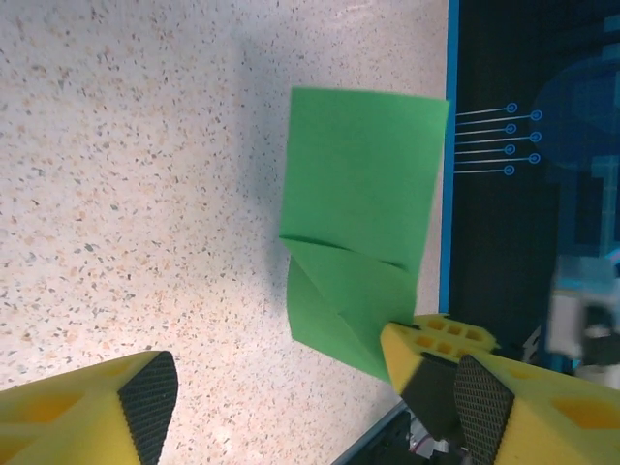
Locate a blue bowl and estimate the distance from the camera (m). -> I'd need a view that shows the blue bowl, and this one doesn't.
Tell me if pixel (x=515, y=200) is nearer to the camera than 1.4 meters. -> yep
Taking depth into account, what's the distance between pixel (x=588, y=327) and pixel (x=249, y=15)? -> 0.299 meters
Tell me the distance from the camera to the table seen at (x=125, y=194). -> 0.222 meters
